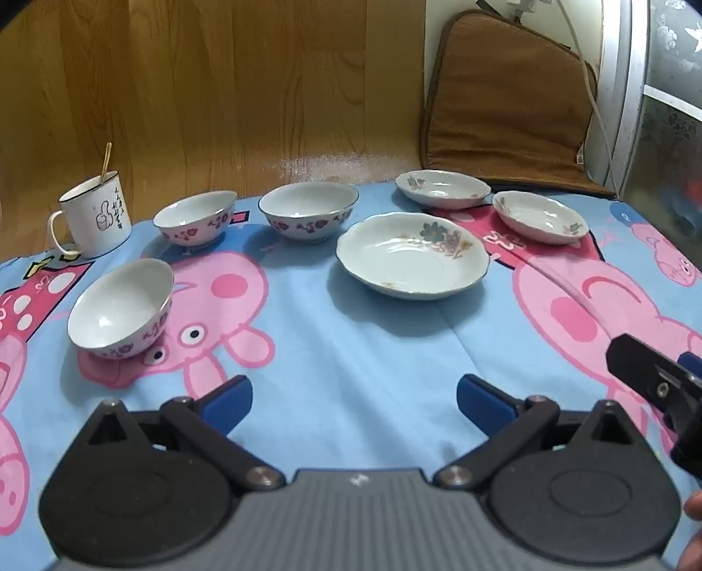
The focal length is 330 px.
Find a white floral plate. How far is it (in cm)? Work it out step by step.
Location: (403, 254)
Edges: (336, 251), (489, 260)
Apparent size = sqrt((489 - 336)**2 + (260 - 251)**2) = 153 px
Actual size ~ 11.6 cm
Depth = focal length * actual size / apparent size = 330 * 11.6 / 153 = 25.0 cm
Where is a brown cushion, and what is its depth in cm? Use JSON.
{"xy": [508, 113], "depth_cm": 43.1}
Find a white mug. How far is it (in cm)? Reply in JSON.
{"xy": [93, 207], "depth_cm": 27.0}
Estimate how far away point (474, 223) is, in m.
0.324
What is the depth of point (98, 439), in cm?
6.4
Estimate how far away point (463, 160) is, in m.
0.459
